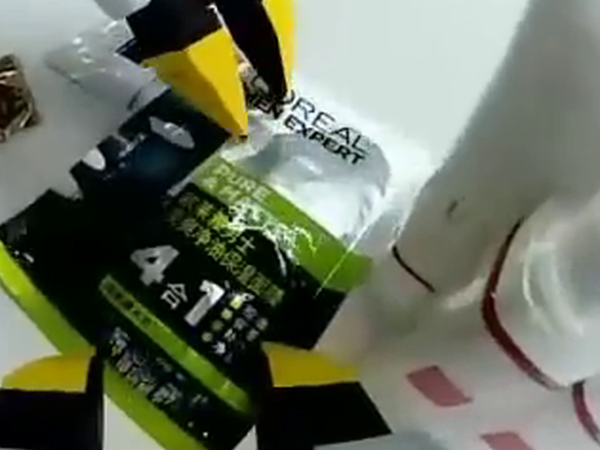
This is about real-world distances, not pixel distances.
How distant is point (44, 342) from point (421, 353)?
0.380 feet

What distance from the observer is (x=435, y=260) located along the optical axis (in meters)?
0.094

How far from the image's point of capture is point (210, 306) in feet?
0.432

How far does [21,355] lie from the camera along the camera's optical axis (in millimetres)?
108

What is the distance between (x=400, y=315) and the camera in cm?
10.1

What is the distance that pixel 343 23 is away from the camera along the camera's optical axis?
22.6 cm

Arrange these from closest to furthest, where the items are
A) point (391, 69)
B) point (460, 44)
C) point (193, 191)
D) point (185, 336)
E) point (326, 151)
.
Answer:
point (185, 336)
point (193, 191)
point (326, 151)
point (391, 69)
point (460, 44)

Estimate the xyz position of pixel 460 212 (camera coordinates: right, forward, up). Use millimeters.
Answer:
(38, 89, 2)

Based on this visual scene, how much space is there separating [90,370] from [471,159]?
104mm

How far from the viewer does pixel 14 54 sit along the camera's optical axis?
0.166 metres

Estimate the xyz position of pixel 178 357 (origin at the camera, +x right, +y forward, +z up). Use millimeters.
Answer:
(-37, 122, -44)

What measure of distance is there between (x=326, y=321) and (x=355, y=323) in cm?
1.0

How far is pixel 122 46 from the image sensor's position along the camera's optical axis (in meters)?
0.181

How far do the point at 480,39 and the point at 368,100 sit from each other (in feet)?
0.460

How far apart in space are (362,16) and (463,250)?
0.205 m

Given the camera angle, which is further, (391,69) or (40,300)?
(391,69)

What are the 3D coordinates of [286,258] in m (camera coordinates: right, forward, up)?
(-0.005, 0.146, -0.012)

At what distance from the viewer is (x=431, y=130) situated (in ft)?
0.641

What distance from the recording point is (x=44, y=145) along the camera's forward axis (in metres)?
0.145

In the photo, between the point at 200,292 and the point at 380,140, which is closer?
the point at 200,292

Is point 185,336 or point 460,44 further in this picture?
point 460,44

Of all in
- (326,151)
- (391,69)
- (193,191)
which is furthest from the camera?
(391,69)

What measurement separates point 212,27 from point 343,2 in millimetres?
150
